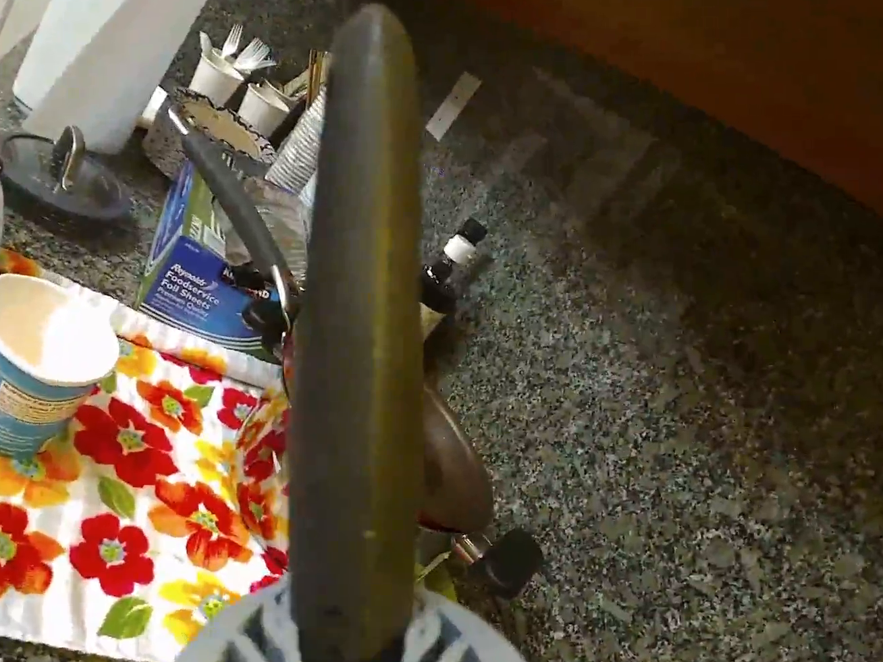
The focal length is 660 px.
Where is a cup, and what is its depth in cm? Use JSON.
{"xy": [44, 344], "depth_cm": 40.5}
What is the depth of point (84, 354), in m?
0.407
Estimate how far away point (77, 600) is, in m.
0.357
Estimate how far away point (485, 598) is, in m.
0.607
